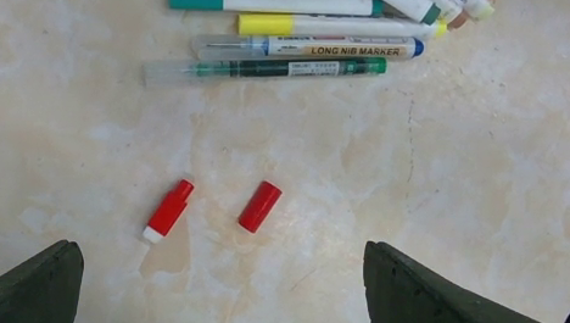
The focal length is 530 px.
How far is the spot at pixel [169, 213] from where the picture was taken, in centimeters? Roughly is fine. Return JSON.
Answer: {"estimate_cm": 30}
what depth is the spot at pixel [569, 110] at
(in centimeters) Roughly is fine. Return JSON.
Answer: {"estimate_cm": 35}
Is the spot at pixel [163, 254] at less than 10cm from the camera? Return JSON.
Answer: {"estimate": false}
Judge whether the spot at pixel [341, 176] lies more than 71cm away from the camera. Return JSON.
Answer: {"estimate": false}
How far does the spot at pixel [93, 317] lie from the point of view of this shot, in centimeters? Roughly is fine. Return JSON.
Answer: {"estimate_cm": 30}
